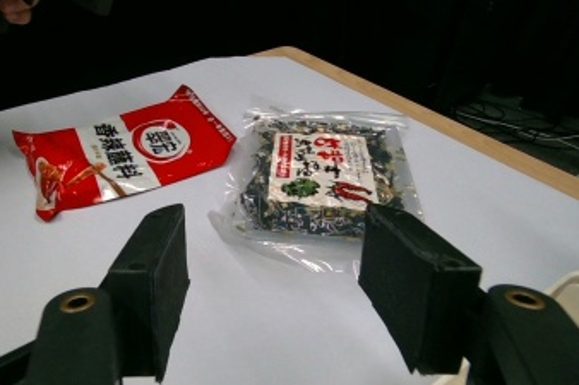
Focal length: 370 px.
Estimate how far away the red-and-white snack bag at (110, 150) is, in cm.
40.3
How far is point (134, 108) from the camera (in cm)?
49.5
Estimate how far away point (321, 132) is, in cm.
41.9
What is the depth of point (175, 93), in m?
0.492
